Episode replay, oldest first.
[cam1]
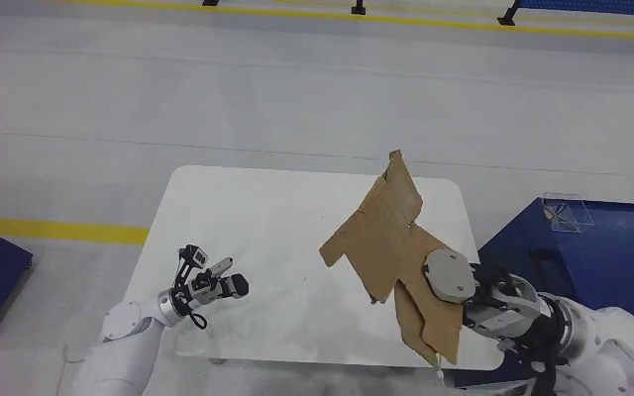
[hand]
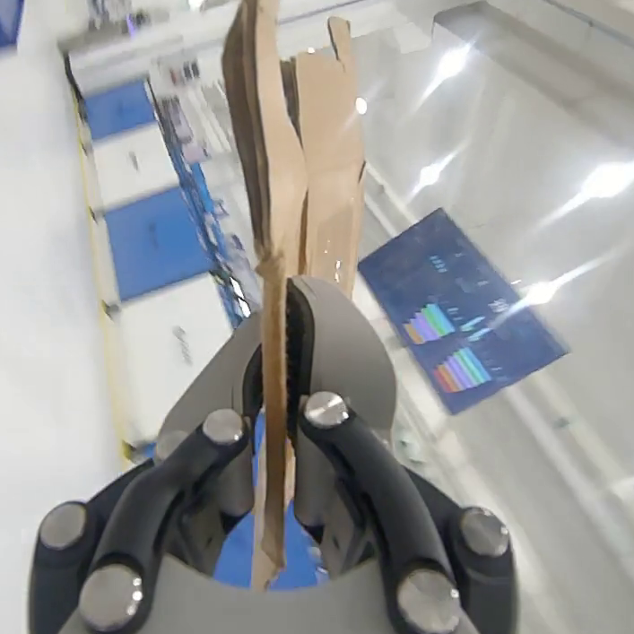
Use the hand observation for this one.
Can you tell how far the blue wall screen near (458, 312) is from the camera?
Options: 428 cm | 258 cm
428 cm
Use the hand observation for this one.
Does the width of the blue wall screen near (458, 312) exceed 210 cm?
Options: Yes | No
No
